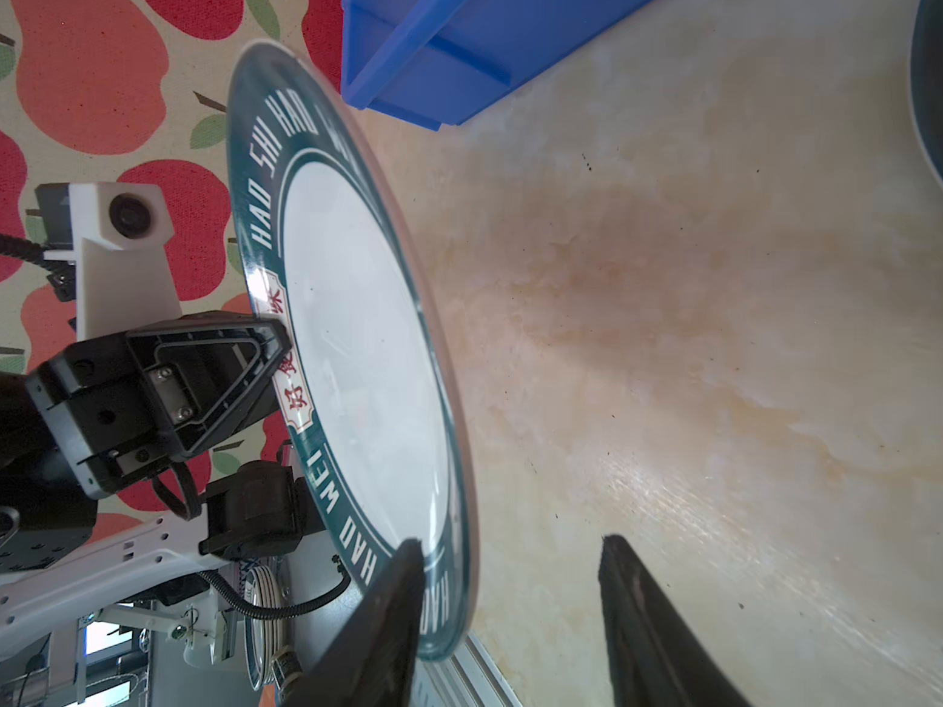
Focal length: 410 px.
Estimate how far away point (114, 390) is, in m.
0.197
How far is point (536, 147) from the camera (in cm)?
29.0
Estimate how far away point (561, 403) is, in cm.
26.7
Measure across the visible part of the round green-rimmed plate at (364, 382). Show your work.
Actual size ≈ 15.6 cm
Edge pixels: (270, 41), (441, 658)
Size in pixels = √((441 − 270)² + (658 − 41)²) = 640 px
